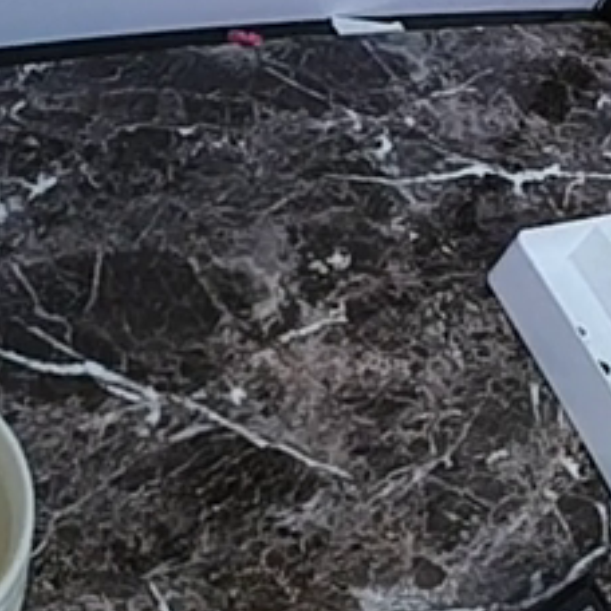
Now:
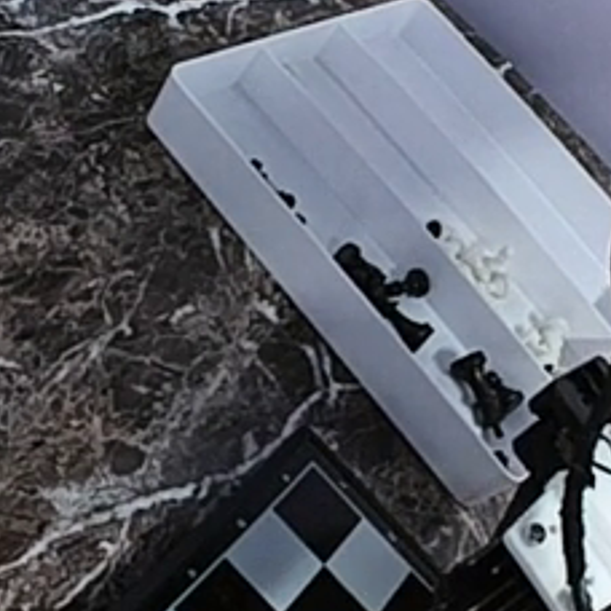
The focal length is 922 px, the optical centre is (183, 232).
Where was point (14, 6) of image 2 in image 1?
[380, 155]
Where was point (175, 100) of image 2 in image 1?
[518, 263]
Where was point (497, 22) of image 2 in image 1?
out of view
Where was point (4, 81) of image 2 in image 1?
[366, 222]
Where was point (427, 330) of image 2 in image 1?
out of view
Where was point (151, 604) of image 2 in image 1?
out of view
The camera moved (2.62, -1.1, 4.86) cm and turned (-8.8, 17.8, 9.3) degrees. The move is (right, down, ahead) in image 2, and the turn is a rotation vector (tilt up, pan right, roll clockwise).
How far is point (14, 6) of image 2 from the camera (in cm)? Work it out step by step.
In image 1: (380, 155)
Lens distortion: too large to triangulate
Depth ≈ 49.2 cm
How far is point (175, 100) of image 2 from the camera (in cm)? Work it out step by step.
In image 1: (518, 263)
Lens distortion: too large to triangulate
Depth ≈ 46.1 cm
